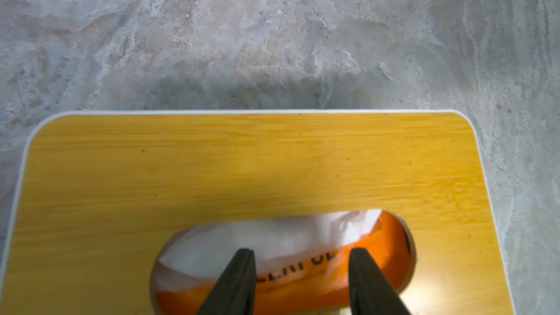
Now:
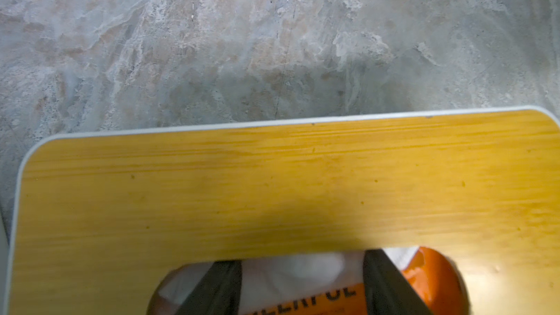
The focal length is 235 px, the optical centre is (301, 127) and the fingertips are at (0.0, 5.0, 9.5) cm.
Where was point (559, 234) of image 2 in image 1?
[473, 200]
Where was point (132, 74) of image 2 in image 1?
[122, 59]
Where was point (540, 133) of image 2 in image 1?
[459, 129]
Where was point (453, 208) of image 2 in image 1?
[403, 180]
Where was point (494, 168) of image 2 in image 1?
[430, 152]
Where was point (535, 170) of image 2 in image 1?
[456, 154]
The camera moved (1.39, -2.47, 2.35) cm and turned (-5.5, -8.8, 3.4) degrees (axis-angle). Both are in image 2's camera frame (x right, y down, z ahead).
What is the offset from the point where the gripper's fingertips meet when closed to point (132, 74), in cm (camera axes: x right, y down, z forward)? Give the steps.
Match in image 1: (122, 59)
Lens distortion: small
With the camera's turn undone = (122, 59) rotated by (5.5, 8.8, -3.4) degrees = (165, 51)
Shift in x = 165 - 132 = 33 px
Pixels from centre = 165 - 301 = -136 px
Depth = (focal length * move right - pixels from centre * move ahead) / shift = (235 * 1.39 - (-136) * 2.35) / 33 = (326.65 - (-319.6)) / 33 = 646.25 / 33 = 19.6 cm
Right of the camera ≈ -14.1 cm
Down from the camera ≈ -4.2 cm
Offset = (right, down, depth) - fingertips = (-14.1, -4.2, 19.6) - (0.0, 5.0, 9.5) = (-14.1, -9.2, 10.1) cm
Would closing now pinch that exact spot? no
